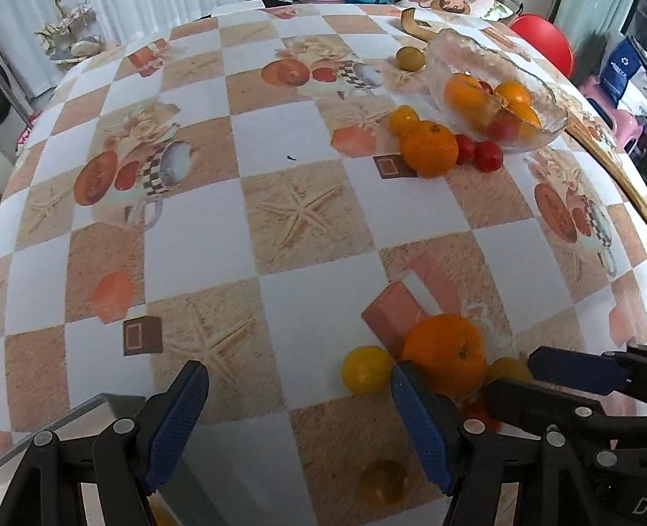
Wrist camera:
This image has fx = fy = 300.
From where the picture was taken, the spot at pixel (499, 179) is about 187 mm away.
From the viewpoint of this photo, the spot at pixel (328, 427) is 120 mm away.
The spot at pixel (433, 178) sits 181 mm from the camera.
In the real scene, the spot at pixel (359, 131) and the spot at pixel (247, 55) are separated by 152 mm, point to point.
